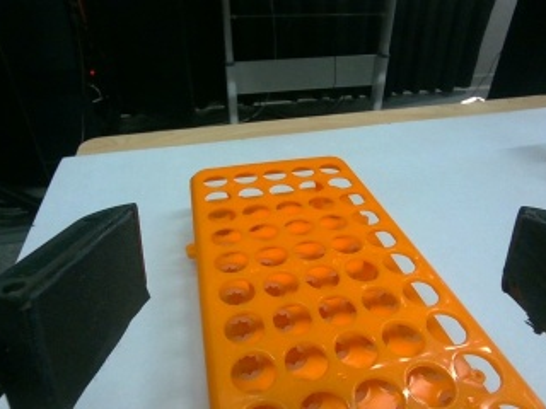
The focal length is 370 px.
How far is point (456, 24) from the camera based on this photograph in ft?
7.338

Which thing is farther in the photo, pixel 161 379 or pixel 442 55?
pixel 442 55

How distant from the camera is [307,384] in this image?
0.479ft

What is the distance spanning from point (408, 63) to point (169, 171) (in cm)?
231.5

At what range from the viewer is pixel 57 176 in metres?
0.381

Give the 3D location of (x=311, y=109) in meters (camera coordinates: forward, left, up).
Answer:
(2.209, -0.231, 0.565)

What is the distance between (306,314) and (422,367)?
0.180 feet

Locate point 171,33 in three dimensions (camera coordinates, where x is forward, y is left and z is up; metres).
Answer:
(1.521, 0.411, 0.697)

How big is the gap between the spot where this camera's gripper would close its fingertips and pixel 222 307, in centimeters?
8.7

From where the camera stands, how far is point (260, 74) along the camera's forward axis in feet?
5.723

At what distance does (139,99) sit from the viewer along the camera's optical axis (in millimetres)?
1868

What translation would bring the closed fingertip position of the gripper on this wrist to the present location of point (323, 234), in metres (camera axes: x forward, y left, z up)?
(0.112, -0.016, -0.011)

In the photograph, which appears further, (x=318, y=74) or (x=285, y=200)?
(x=318, y=74)

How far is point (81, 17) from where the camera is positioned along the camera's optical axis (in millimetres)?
1703

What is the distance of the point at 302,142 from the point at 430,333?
307mm

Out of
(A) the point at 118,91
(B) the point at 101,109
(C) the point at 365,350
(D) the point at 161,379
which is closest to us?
(C) the point at 365,350

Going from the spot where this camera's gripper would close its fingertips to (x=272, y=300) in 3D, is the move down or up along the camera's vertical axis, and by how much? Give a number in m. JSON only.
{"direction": "down", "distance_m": 0.040}

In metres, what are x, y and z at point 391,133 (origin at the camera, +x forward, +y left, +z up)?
(0.467, -0.152, 0.090)

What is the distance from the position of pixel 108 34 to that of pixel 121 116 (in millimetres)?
419

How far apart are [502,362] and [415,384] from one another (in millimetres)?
40

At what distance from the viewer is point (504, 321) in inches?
8.90

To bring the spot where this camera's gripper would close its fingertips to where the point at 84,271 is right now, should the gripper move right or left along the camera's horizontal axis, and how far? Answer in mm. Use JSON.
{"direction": "left", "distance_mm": 49}

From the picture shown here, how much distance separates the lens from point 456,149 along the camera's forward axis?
1.410ft

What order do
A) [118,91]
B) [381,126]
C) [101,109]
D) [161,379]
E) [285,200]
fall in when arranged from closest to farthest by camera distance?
[161,379], [285,200], [381,126], [101,109], [118,91]

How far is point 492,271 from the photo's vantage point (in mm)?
263

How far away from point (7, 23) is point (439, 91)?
2.363m

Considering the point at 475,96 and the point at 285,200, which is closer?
the point at 285,200
